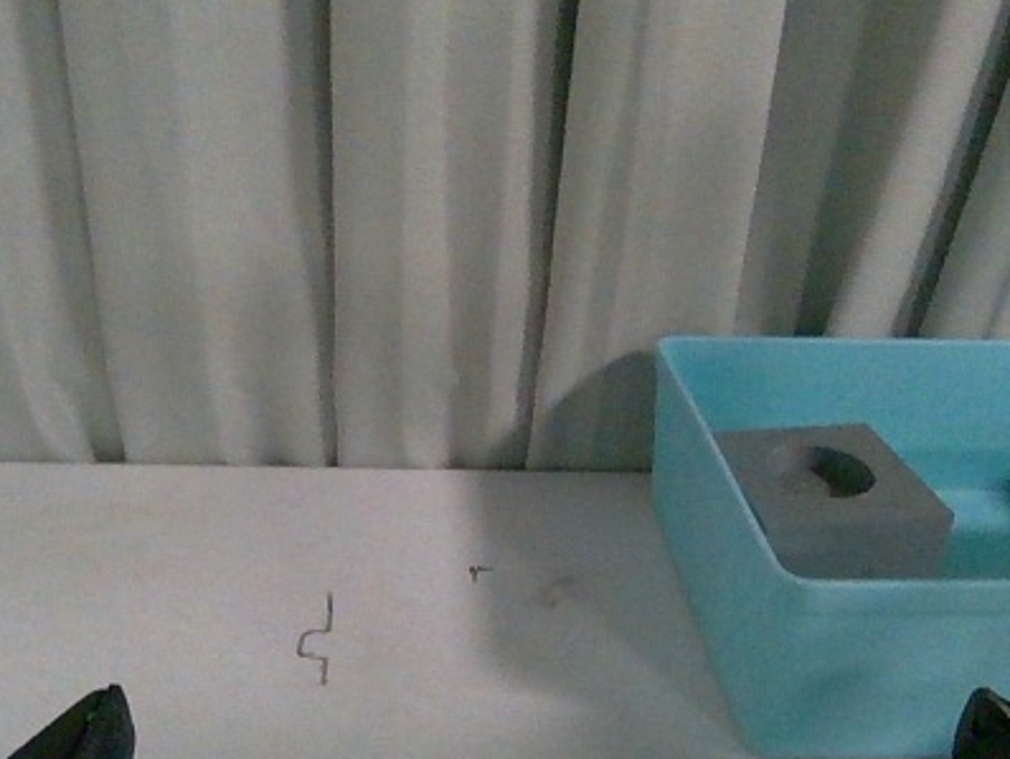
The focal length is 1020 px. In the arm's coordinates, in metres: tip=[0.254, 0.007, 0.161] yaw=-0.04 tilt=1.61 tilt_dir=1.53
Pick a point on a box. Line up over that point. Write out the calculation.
Box: pixel (889, 651)
Spot straight below the gripper: below the image
Offset right in the image ≈ 0.180 m
Offset up in the image ≈ 0.244 m
Image right, in the arm's axes = (cos(yaw), sin(yaw)) = (cos(-0.04), sin(-0.04)) = (0.999, -0.040)
Image up, in the arm's axes = (-sin(yaw), cos(yaw)) = (0.040, 0.999)
Move = offset right × image right + offset up × image up = 0.180 × (0.999, -0.040) + 0.244 × (0.040, 0.999) = (0.190, 0.237) m
New position = tip + move = (0.254, 0.007) + (0.190, 0.237) = (0.444, 0.244) m
Distance to move = √(0.190² + 0.237²) = 0.304 m
Lined up to begin with (within 0.02 m)? 0.304 ≥ 0.02, so no
